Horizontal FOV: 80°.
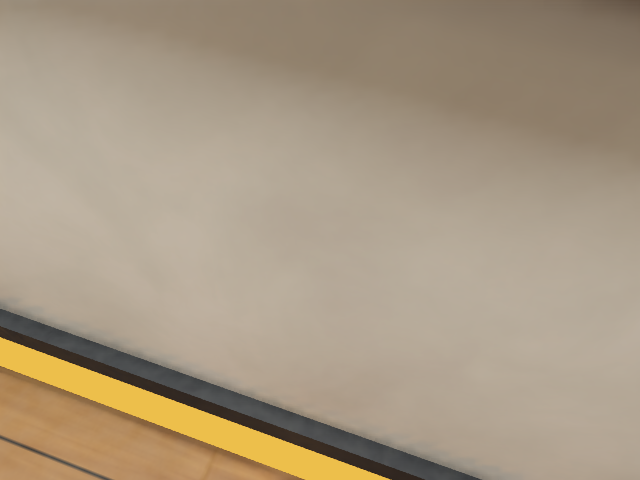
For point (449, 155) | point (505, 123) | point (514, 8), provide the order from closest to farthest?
point (514, 8) < point (505, 123) < point (449, 155)

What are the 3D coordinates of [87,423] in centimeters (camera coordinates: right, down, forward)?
(-51.9, 41.0, 85.6)

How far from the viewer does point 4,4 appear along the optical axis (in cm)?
45.2

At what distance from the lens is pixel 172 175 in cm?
54.1

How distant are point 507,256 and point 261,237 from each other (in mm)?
333

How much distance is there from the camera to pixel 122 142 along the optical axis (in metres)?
0.53

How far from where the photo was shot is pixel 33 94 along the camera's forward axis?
52.0cm

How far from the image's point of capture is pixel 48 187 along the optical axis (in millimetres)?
627

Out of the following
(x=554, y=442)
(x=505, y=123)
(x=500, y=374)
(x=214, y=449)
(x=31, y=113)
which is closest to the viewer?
(x=505, y=123)

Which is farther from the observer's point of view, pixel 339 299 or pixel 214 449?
pixel 214 449

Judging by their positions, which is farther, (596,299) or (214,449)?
(214,449)

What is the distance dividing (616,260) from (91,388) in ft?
3.07

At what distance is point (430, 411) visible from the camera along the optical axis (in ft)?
2.36

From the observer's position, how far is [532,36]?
33.6cm

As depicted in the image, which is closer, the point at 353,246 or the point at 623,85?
the point at 623,85

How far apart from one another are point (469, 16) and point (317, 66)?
0.487 feet

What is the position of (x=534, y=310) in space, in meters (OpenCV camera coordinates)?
(0.287, 0.094, 0.514)

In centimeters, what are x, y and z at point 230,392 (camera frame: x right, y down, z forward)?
(-20.5, 34.9, 87.8)

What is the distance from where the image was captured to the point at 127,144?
1.735 feet

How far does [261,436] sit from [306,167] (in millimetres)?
585

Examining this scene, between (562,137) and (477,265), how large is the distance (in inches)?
7.14

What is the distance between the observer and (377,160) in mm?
444

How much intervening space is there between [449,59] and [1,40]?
54.3cm
